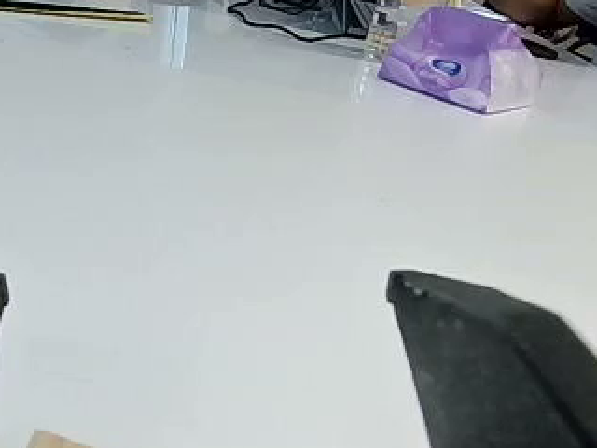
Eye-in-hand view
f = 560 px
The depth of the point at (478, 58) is 52.4 cm.
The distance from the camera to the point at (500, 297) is 8.0 cm.
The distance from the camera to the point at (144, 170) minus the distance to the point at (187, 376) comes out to 11.9 cm.
